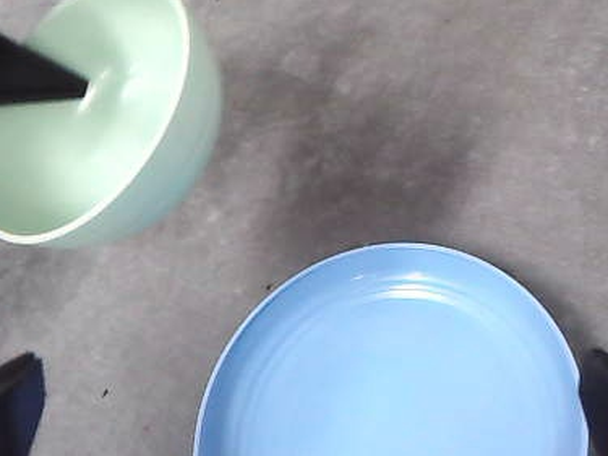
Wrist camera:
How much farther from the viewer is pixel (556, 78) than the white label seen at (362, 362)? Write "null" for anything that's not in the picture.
null

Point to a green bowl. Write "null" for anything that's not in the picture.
(106, 111)

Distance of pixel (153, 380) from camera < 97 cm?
Yep

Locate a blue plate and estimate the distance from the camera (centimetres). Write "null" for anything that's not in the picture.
(394, 421), 38.2 cm

